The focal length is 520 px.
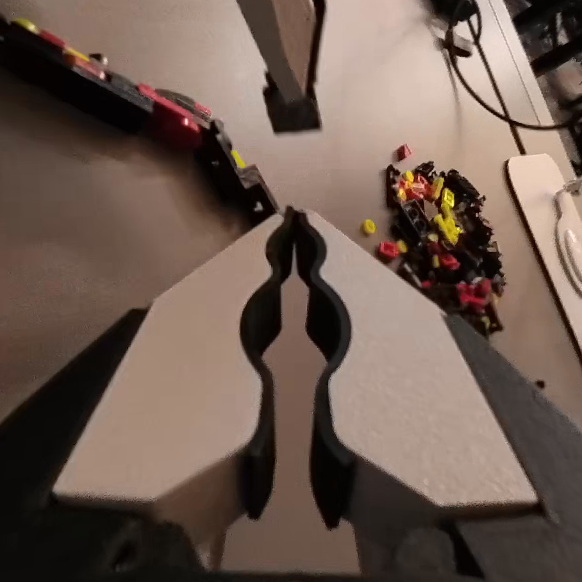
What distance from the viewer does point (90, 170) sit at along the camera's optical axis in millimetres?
176

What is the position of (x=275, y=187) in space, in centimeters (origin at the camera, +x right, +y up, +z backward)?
(-0.7, 5.0, -24.0)

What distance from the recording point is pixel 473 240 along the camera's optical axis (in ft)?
1.210

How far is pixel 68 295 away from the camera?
0.527 feet

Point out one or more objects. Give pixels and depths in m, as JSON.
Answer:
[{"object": "partly built model", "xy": [109, 92], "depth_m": 0.171}]

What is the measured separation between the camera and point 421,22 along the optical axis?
427 millimetres

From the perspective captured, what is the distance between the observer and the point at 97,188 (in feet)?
0.578

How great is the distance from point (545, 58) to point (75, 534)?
2209mm

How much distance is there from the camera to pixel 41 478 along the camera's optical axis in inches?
2.69

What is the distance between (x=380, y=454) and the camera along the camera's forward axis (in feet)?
0.233

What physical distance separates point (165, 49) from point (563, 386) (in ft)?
1.230

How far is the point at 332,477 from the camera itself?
7.6cm

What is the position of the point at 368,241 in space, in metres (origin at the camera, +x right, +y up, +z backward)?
(0.042, 0.028, -0.280)

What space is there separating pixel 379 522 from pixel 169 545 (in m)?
0.029
